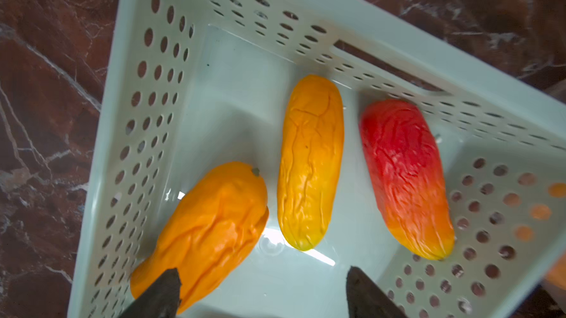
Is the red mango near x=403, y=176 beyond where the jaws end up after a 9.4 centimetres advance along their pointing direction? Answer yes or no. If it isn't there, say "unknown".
no
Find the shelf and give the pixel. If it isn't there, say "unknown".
unknown
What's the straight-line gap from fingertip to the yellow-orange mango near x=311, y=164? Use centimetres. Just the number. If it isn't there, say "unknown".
7.7
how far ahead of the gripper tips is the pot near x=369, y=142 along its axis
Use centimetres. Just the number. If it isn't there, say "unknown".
unknown
